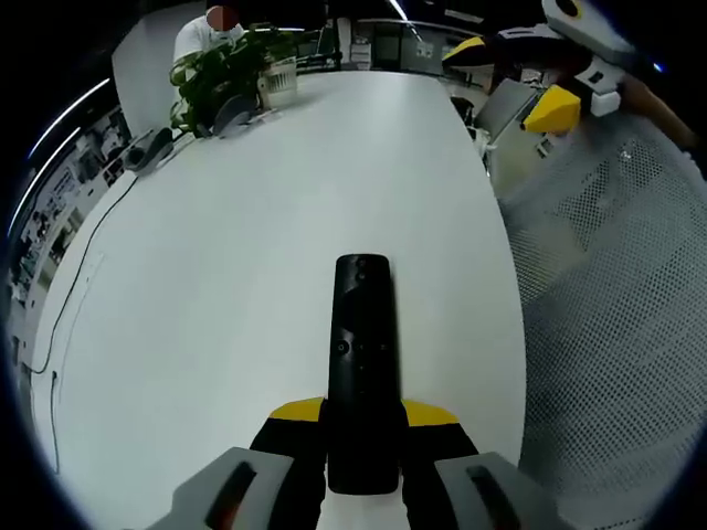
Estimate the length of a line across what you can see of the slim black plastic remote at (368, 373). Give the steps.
True size ≈ 3.8 cm
Edge pixels: (329, 377), (398, 371)
Size in pixels = √((398 − 329)² + (377 − 371)²) = 69 px
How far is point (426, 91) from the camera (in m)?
0.569
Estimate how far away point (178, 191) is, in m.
0.258
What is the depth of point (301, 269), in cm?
17.4
